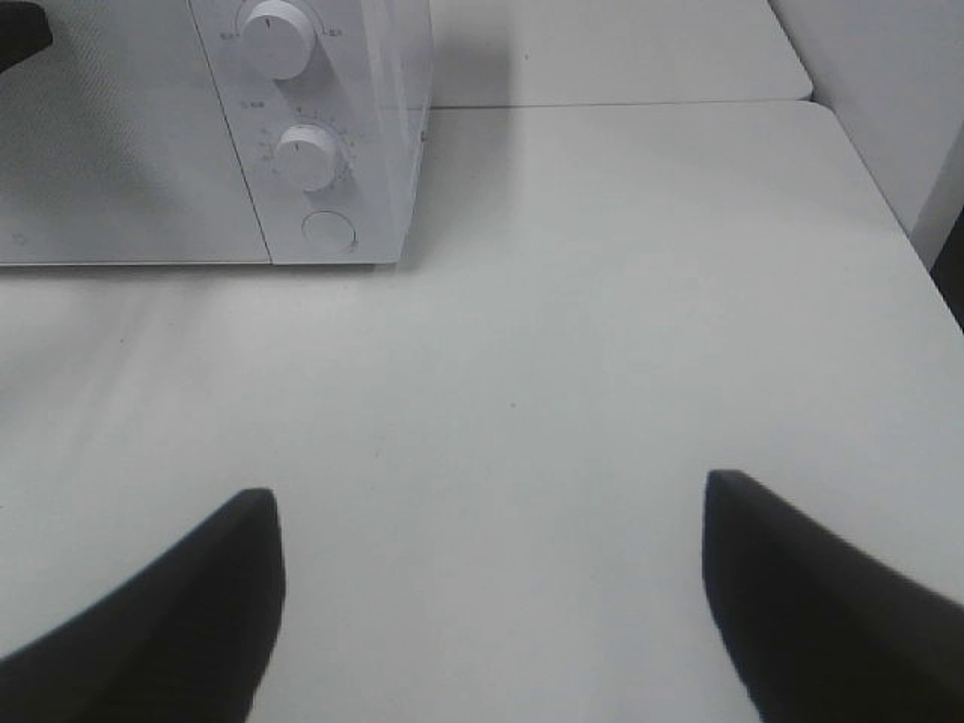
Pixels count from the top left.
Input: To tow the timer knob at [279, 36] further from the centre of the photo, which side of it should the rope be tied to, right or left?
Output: left
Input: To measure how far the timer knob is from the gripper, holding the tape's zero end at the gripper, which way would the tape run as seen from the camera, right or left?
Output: left
